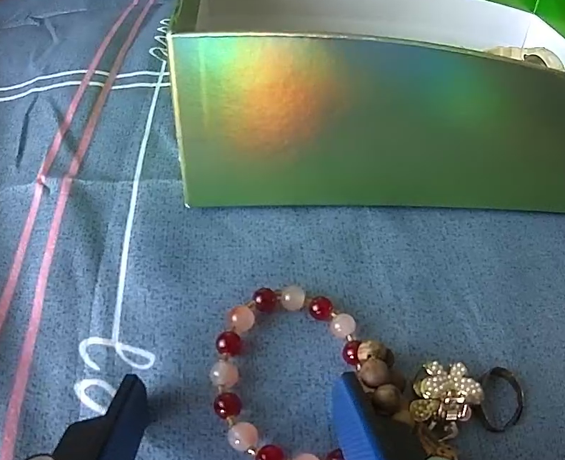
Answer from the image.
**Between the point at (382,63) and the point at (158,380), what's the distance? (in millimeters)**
118

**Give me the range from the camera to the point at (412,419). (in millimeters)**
114

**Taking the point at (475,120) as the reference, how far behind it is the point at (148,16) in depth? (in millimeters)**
159

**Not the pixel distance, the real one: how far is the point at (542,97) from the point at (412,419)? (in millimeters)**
119

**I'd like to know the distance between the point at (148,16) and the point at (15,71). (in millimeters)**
111

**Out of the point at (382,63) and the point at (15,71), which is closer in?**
point at (382,63)

